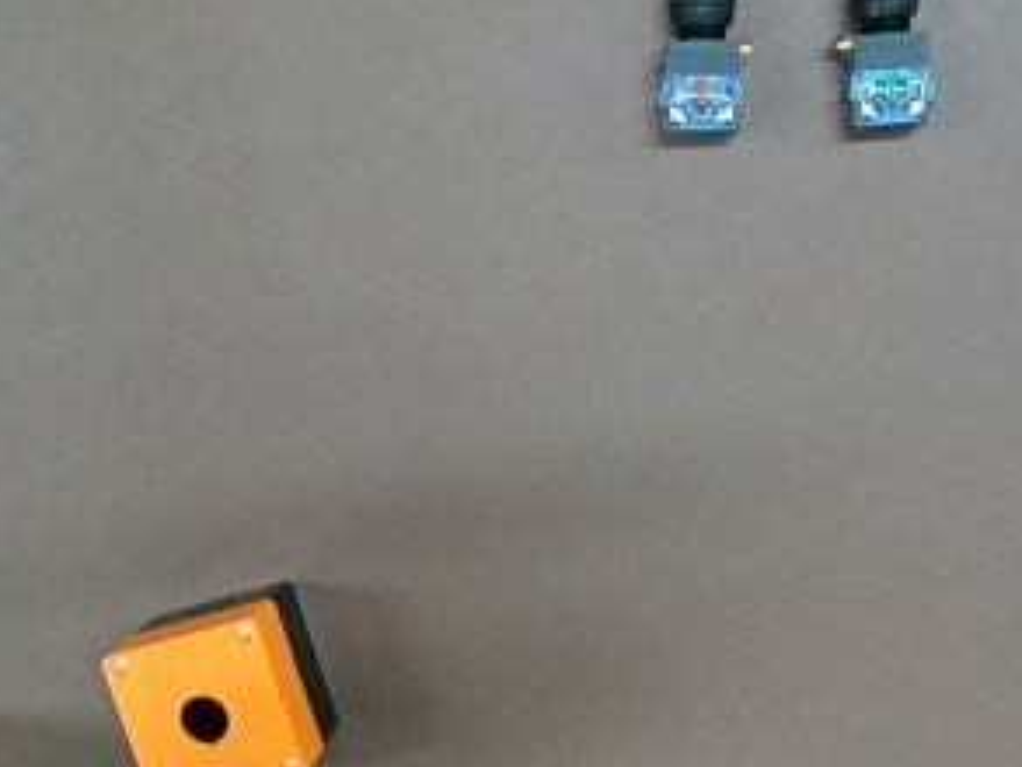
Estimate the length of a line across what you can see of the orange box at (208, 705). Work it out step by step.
Actual span ≈ 8.8 cm
Opposite edges: (127, 733), (319, 669)
Span in the image = sqrt((319 - 127)^2 + (733 - 669)^2) = 202 px
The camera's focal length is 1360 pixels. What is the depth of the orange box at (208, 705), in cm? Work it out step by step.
Depth = focal length * actual span / span in the image = 1360 * 8.8 / 202 = 59.2 cm
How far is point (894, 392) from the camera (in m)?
0.624
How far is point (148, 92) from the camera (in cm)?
60.4
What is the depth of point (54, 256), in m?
0.618
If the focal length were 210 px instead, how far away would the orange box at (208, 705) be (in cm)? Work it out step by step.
Depth = focal length * actual span / span in the image = 210 * 8.8 / 202 = 9.1 cm
